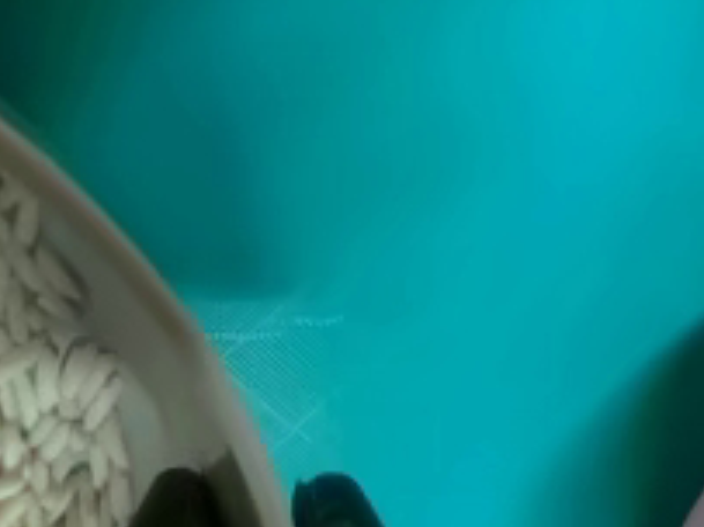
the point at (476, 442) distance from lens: 129 millimetres
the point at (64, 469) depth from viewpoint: 104 millimetres
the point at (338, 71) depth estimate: 105 millimetres
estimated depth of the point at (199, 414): 99 millimetres
